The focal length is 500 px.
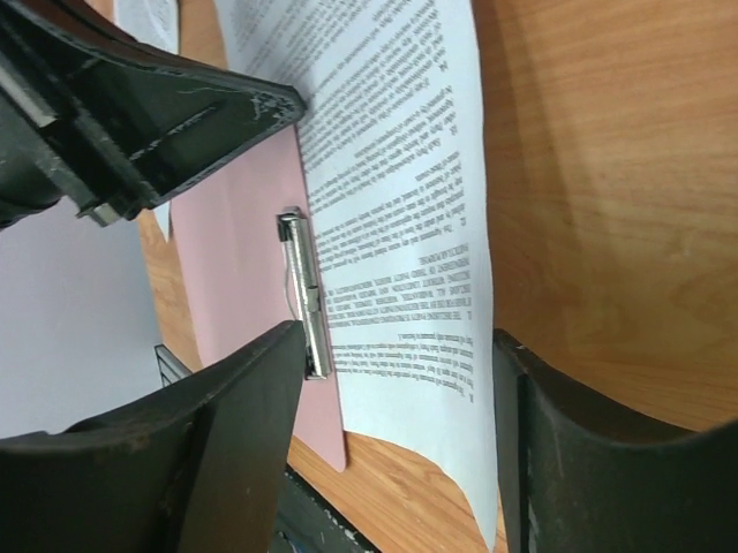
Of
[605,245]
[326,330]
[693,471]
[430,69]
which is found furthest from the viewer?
[326,330]

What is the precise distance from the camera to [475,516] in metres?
0.198

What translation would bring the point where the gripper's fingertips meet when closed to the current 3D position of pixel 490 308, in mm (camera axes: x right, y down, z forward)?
(35, -6, 19)

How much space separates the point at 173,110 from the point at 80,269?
0.599 meters

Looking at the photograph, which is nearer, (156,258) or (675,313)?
(675,313)

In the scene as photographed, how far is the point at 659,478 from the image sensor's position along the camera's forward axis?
0.141 feet

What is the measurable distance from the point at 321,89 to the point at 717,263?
7.19 inches

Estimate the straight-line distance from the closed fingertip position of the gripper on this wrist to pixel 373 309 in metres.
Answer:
0.085

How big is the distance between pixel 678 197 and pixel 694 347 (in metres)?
0.037

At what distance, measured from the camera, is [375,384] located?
9.74 inches

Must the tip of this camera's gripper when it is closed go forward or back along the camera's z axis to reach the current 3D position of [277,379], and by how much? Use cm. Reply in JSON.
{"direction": "back", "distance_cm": 3.3}

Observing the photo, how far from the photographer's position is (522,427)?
3.24 inches

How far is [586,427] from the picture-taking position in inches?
2.64

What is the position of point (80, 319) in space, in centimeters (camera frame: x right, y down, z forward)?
(-41.3, 6.2, 74.6)

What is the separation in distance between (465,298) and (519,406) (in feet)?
0.294

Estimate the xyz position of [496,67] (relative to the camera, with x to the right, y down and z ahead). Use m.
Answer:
(0.039, -0.063, 0.145)

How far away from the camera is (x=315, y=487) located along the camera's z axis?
35.1 centimetres

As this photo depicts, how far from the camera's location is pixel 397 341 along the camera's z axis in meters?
0.222

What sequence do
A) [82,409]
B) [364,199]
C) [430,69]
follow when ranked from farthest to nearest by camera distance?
[82,409], [364,199], [430,69]

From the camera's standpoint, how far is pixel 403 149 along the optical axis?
0.625 ft

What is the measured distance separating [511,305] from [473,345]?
0.088ft

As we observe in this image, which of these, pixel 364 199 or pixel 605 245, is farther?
pixel 364 199

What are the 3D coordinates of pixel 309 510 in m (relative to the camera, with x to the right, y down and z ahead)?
(-0.043, 0.174, 0.372)

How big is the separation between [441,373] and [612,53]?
0.131 m

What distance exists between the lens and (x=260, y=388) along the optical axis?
104mm

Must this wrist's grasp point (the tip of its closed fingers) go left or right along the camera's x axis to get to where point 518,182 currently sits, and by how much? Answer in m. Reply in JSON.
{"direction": "right", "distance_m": 0.039}
